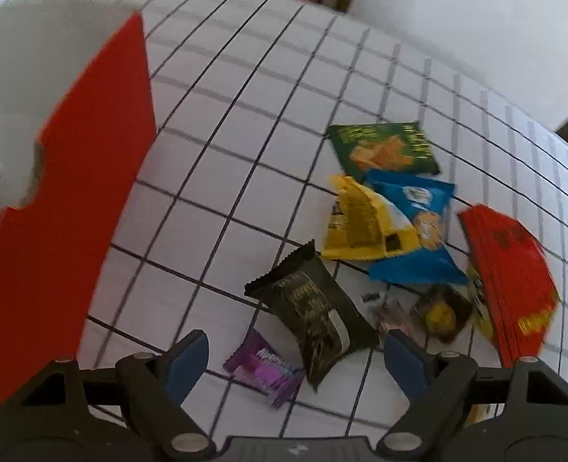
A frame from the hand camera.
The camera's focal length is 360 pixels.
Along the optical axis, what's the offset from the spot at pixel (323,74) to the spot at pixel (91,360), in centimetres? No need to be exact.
-12 centimeters

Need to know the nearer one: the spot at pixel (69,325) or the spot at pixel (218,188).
the spot at pixel (69,325)

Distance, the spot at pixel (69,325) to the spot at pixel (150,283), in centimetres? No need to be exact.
6 centimeters

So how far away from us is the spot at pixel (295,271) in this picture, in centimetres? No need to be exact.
20 centimeters

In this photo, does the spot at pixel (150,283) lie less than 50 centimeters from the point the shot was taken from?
yes

